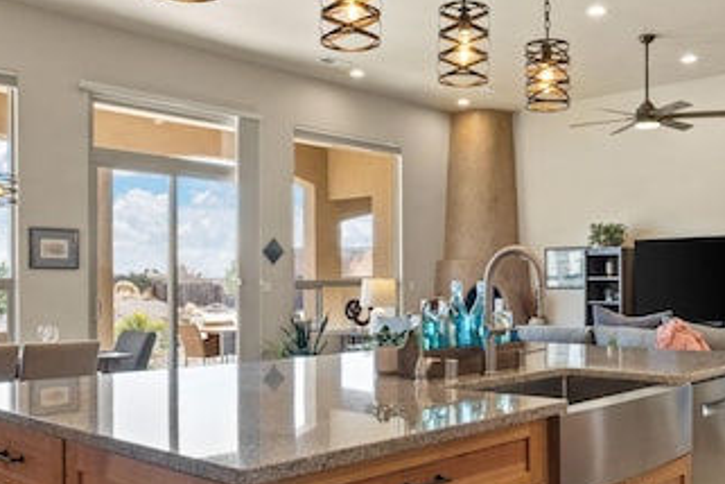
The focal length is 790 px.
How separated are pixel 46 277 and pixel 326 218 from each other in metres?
3.48

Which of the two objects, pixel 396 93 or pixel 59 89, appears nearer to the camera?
pixel 59 89

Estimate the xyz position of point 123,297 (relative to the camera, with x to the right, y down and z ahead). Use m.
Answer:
(-2.19, 0.52, 7.46)

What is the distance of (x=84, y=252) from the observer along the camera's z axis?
700 cm

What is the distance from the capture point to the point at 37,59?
6.85 metres

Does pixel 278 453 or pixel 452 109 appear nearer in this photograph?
pixel 278 453

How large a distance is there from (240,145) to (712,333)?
509 cm

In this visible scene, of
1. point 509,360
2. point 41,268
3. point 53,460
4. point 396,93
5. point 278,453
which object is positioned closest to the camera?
point 278,453

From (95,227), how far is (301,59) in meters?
2.69

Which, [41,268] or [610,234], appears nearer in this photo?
[41,268]

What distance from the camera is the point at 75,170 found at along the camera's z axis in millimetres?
7013

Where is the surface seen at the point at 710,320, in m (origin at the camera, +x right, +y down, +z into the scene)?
(3.84, 0.86, 8.40)

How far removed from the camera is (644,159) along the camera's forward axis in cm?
938

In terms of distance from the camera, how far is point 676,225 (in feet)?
29.8

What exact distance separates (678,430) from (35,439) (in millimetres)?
1894

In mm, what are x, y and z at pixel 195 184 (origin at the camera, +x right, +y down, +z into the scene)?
(-1650, -560, 8093)

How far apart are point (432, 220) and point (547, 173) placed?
1.65 metres

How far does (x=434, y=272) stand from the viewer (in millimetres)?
10139

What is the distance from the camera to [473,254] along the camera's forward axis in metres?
9.99

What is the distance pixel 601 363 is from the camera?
287 centimetres

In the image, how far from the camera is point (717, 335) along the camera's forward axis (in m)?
5.14

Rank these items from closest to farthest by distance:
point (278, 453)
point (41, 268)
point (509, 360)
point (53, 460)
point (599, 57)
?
point (278, 453)
point (53, 460)
point (509, 360)
point (41, 268)
point (599, 57)

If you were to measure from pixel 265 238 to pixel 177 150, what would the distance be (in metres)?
1.24
